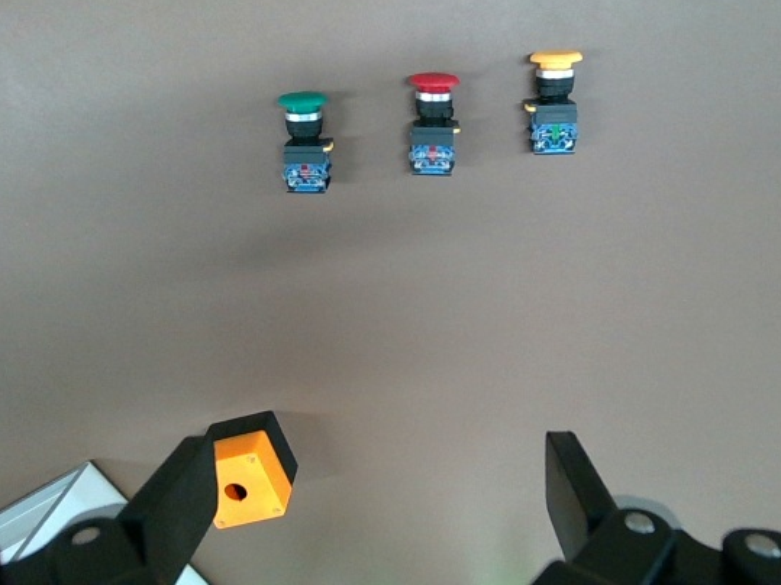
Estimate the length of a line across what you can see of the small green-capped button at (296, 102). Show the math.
True size ~ 3.6 cm
Endpoints: (278, 102), (325, 102)
Size in the image = 325 - 278 = 47 px
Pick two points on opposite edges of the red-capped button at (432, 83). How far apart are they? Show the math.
True size ~ 3.6 cm
Endpoints: (410, 83), (458, 83)
Size in the image = 458 - 410 = 48 px
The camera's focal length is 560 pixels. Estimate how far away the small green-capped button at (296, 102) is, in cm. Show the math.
Distance = focal length * true size / size in the image = 560 * 3.6 / 47 = 42.9 cm
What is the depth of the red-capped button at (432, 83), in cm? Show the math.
Distance = focal length * true size / size in the image = 560 * 3.6 / 48 = 42.0 cm
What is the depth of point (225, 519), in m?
0.538
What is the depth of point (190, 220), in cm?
49.9
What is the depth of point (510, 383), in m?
0.552
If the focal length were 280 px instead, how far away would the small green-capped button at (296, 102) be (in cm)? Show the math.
Distance = focal length * true size / size in the image = 280 * 3.6 / 47 = 21.4 cm
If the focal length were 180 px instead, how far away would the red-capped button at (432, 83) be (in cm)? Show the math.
Distance = focal length * true size / size in the image = 180 * 3.6 / 48 = 13.5 cm
